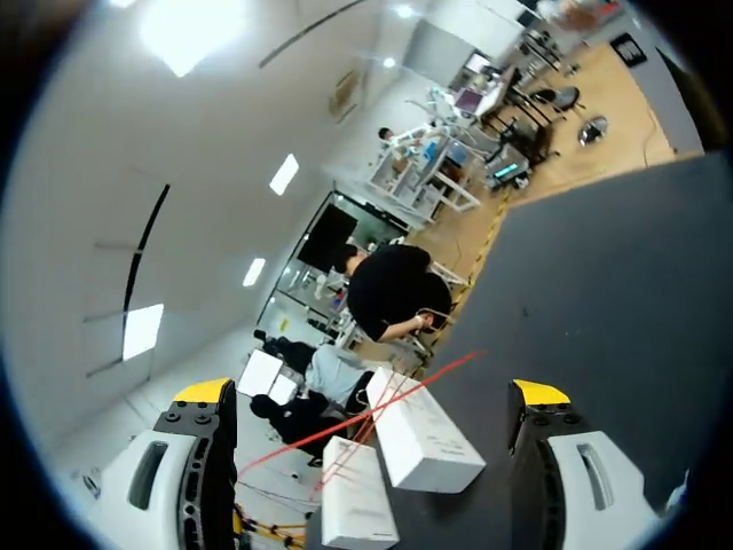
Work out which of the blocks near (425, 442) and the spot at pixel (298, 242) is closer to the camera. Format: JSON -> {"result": "blocks near (425, 442)"}
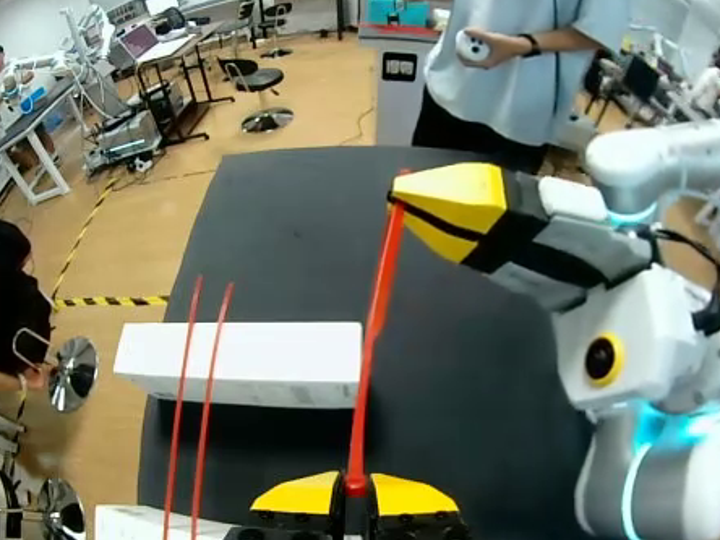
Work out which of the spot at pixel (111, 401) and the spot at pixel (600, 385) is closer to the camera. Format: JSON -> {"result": "spot at pixel (600, 385)"}
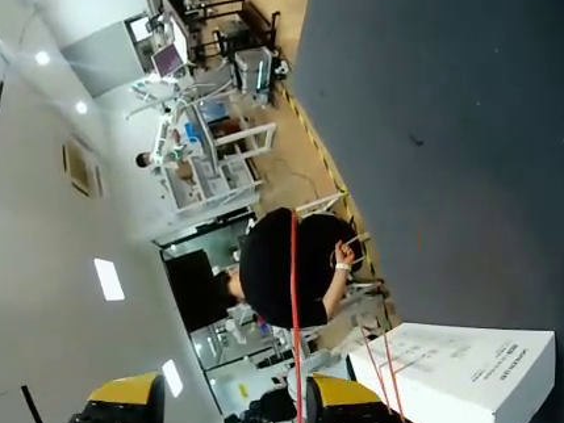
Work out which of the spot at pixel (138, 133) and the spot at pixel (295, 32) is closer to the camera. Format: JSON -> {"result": "spot at pixel (295, 32)"}
